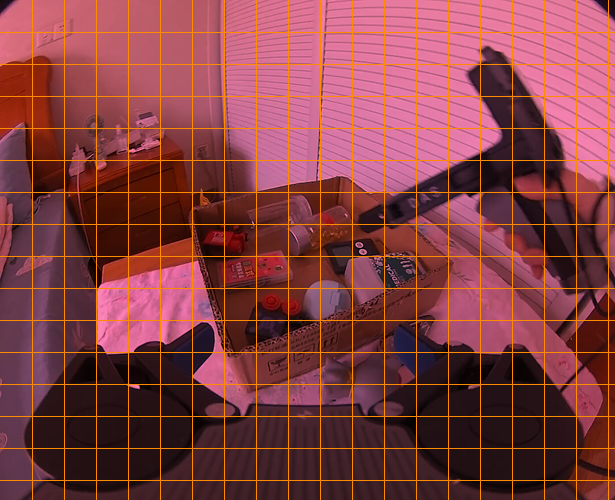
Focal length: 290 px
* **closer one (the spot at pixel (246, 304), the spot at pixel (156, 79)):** The spot at pixel (246, 304).
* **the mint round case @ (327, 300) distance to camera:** 29.9 centimeters.
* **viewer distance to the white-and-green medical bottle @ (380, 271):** 30.4 centimeters.
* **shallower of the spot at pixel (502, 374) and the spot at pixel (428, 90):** The spot at pixel (502, 374).
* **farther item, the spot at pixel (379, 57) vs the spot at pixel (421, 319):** The spot at pixel (379, 57).
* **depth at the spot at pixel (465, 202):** 51.7 centimeters.
